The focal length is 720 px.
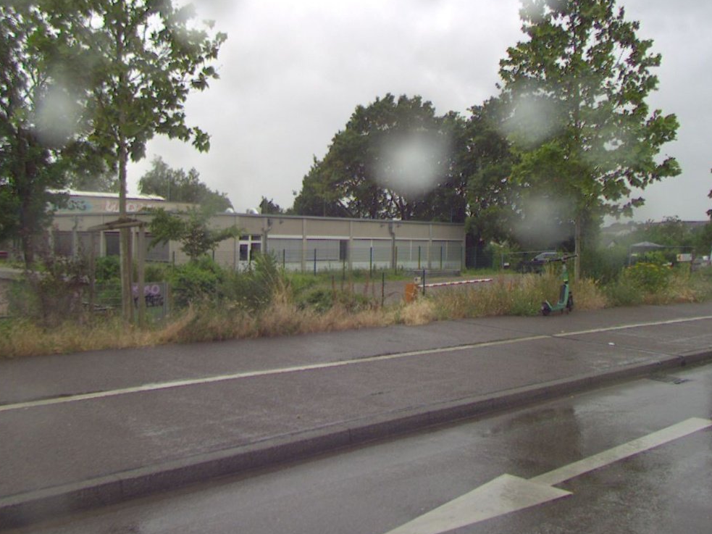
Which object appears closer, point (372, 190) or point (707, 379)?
point (707, 379)

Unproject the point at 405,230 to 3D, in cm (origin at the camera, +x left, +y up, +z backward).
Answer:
(-394, 287, -5926)

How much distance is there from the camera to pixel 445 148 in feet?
226

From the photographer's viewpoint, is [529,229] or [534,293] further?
[529,229]

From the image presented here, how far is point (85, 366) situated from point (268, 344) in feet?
8.93

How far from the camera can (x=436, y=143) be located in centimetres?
6973

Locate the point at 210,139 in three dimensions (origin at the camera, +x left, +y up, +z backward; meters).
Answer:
(2.21, 1.85, -10.68)

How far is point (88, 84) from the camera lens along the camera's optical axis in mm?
9029

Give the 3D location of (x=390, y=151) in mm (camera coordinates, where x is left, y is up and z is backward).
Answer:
(-3568, 11973, -77716)

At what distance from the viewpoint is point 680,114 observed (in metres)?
18.1

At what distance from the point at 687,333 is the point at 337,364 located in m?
7.68

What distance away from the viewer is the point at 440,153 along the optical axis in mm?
68459

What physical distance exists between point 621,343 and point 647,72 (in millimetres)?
8916

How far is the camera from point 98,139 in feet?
35.2

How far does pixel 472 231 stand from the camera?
7115cm

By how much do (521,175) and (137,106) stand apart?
11.0 m

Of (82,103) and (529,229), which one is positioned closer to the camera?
(82,103)

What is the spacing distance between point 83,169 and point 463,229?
118 feet

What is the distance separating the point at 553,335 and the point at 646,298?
821cm

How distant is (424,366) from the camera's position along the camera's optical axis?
8.43 metres

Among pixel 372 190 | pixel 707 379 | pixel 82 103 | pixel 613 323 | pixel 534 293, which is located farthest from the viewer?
pixel 372 190

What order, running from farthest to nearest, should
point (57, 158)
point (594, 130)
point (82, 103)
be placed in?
point (57, 158), point (594, 130), point (82, 103)

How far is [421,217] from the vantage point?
7203 cm
